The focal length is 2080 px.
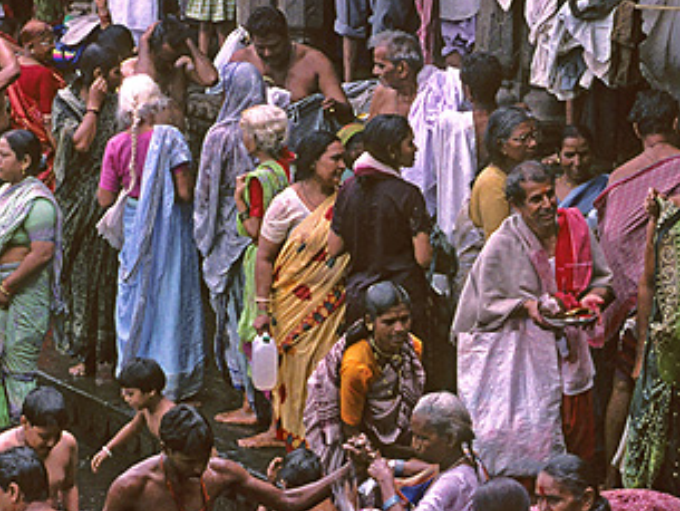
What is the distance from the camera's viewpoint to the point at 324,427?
7255mm

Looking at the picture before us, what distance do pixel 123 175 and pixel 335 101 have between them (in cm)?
115

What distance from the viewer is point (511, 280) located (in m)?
7.63

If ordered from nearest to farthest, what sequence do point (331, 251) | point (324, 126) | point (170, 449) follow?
point (170, 449) < point (331, 251) < point (324, 126)

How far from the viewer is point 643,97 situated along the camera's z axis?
8715 millimetres

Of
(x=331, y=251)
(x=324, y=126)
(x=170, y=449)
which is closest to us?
(x=170, y=449)

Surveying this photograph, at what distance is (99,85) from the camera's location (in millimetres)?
10757

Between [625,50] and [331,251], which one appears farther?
[625,50]

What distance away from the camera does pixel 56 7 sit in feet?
56.3

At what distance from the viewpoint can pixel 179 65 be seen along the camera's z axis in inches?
429

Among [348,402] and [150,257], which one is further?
[150,257]

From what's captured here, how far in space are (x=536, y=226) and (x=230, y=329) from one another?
299cm

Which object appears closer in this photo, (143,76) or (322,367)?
(322,367)

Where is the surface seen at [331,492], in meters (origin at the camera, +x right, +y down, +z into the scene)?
(-0.03, 0.79, 6.92)

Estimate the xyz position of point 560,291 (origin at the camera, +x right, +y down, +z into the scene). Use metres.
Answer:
(0.82, 0.13, 7.74)

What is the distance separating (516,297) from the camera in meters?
7.63

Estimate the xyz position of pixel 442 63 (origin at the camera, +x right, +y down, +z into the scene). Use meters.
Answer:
(0.59, -1.10, 11.99)

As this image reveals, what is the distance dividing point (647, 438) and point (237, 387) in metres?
3.45

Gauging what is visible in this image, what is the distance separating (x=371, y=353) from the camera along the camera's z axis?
724 cm

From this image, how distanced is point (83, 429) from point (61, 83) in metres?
2.99

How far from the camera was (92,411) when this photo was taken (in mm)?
10734

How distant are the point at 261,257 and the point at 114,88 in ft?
6.55

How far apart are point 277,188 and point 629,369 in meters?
2.16
